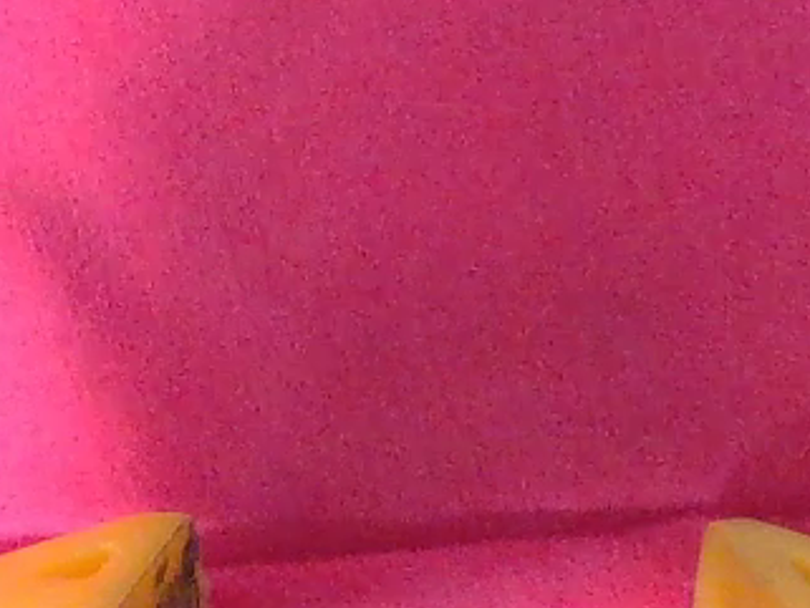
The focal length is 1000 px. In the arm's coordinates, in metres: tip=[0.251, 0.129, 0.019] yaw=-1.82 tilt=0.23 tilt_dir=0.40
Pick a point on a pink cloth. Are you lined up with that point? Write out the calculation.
Pink cloth: at (460, 102)
Spot straight below the gripper: (457, 533)
Gap right in the picture ≈ 0.000 m
Gap up in the picture ≈ 0.043 m
Picture right, in the arm's axes = (cos(yaw), sin(yaw)) = (cos(-1.82), sin(-1.82)) = (-0.247, -0.969)
Picture up, in the arm's axes = (-sin(yaw), cos(yaw)) = (0.969, -0.247)
Move = gap right * picture right + gap up * picture up = 0.000 * (-0.247, -0.969) + 0.043 * (0.969, -0.247) = (0.042, -0.011) m
Target = tip + move = (0.251, 0.129) + (0.042, -0.011) = (0.293, 0.118) m
Length of the move = sqrt(0.042^2 + (-0.011)^2) = 0.043 m
Lined up (within 0.02 m)? 0.043 >= 0.02, so no
